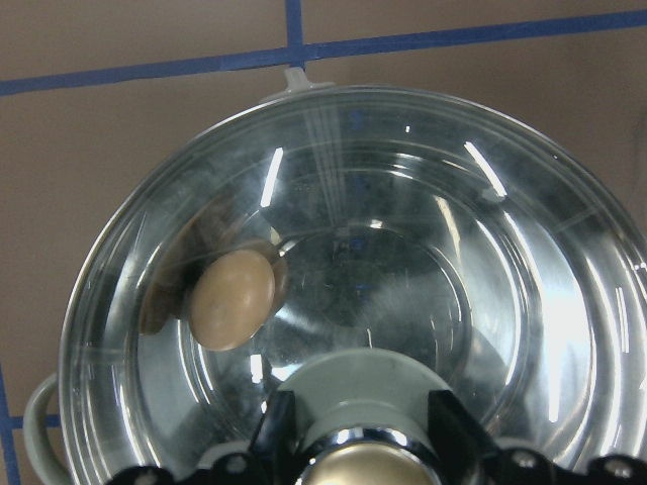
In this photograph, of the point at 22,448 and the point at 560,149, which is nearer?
the point at 560,149

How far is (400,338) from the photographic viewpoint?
0.279 meters

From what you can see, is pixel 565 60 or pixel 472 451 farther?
pixel 565 60

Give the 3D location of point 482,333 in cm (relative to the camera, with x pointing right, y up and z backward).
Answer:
(8.7, -5.4, -26.4)

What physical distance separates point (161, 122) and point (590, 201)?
0.258 m

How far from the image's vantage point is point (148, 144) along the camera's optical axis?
0.314 meters

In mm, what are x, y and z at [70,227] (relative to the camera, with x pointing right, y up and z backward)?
(-179, 8, -322)

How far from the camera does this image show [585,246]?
0.200m

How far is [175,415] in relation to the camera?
0.770ft

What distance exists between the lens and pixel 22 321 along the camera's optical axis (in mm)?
331

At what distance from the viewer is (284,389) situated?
0.151 meters

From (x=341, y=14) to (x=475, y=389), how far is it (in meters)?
0.244

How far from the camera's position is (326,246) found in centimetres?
27.5

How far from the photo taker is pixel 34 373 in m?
0.335

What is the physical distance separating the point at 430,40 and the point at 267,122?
0.508 feet

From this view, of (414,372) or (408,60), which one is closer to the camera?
(414,372)

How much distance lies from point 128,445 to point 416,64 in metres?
0.268

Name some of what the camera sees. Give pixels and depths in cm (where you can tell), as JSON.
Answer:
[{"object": "knob", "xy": [354, 466], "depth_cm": 12.1}, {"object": "glass", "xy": [234, 298]}]
